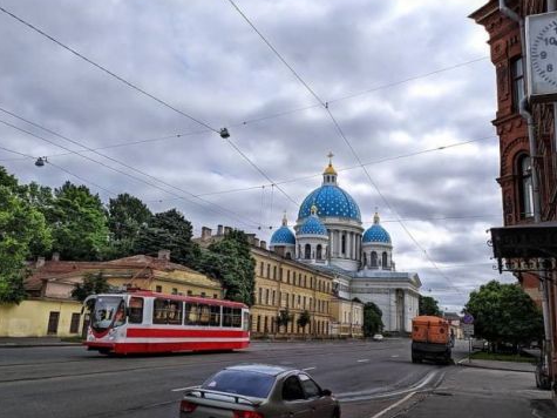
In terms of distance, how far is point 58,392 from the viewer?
12236 mm

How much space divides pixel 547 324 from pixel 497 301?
87.0 feet

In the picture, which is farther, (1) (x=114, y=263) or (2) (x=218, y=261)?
(2) (x=218, y=261)

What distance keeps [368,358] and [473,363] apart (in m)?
6.94

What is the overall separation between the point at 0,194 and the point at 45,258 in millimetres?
24790

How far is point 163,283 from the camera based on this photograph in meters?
48.3

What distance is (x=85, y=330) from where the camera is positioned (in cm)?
3782

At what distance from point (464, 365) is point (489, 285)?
45.8 feet

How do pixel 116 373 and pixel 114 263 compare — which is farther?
pixel 114 263

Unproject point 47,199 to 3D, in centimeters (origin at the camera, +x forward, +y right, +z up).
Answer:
(6559, -2721, 117)

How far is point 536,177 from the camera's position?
690 inches

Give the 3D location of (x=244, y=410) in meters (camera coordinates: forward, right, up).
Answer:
(7.65, -0.46, -2.71)

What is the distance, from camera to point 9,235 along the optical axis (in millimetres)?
36195

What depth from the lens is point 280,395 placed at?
8422 mm

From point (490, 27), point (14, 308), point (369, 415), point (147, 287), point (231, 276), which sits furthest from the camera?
point (231, 276)

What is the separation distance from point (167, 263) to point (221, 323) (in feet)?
66.9

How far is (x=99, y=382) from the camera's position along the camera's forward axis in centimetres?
1459

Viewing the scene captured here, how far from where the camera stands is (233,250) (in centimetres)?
6066

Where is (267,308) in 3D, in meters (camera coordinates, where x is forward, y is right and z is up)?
(70.43, -1.34, -12.32)

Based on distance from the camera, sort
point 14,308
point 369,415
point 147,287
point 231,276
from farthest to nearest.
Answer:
point 231,276
point 147,287
point 14,308
point 369,415

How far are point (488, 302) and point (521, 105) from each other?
1203 inches

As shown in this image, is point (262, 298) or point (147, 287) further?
point (262, 298)

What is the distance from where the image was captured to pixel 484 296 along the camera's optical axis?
148ft
